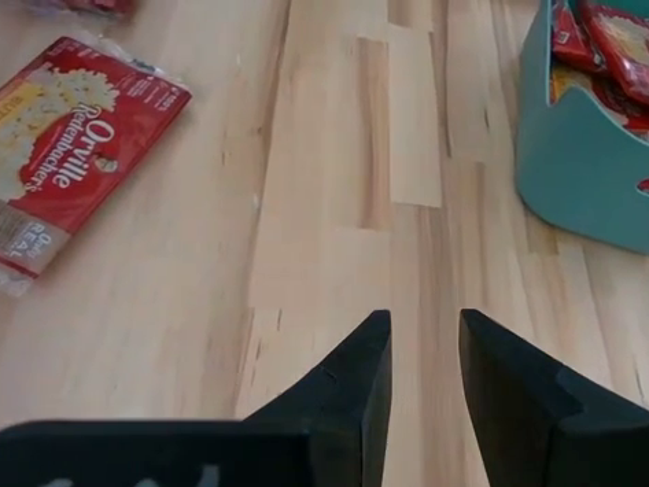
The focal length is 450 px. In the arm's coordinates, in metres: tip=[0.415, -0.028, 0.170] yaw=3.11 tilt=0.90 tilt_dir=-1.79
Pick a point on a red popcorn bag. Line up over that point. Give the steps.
Red popcorn bag: at (54, 141)
Going straight down, the gripper lands at: (336, 426)
Error right in the picture: about -0.192 m
Error up in the picture: about 0.157 m
Picture right, in the arm's axes = (cos(yaw), sin(yaw)) = (cos(3.11), sin(3.11)) = (-1.000, 0.032)
Picture up, in the arm's axes = (-sin(yaw), cos(yaw)) = (-0.032, -1.000)
Move = error right * picture right + error up * picture up = -0.192 * (-1.000, 0.032) + 0.157 * (-0.032, -1.000) = (0.187, -0.163) m
New position = tip + move = (0.415, -0.028) + (0.187, -0.163) = (0.602, -0.191) m
Length of the move = sqrt(0.187^2 + (-0.163)^2) = 0.248 m
Lined up to begin with (within 0.02 m)? 0.248 >= 0.02, so no
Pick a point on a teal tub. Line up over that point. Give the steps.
Teal tub: at (585, 163)
Going straight down, the gripper lands at: (336, 426)
Error right in the picture: about 0.143 m
Error up in the picture: about 0.156 m
Picture right, in the arm's axes = (cos(yaw), sin(yaw)) = (cos(3.11), sin(3.11)) = (-1.000, 0.032)
Picture up, in the arm's axes = (-sin(yaw), cos(yaw)) = (-0.032, -1.000)
Move = error right * picture right + error up * picture up = 0.143 * (-1.000, 0.032) + 0.156 * (-0.032, -1.000) = (-0.148, -0.151) m
New position = tip + move = (0.415, -0.028) + (-0.148, -0.151) = (0.267, -0.179) m
Length of the move = sqrt((-0.148)^2 + (-0.151)^2) = 0.211 m
Lined up to begin with (within 0.02 m)? 0.211 >= 0.02, so no
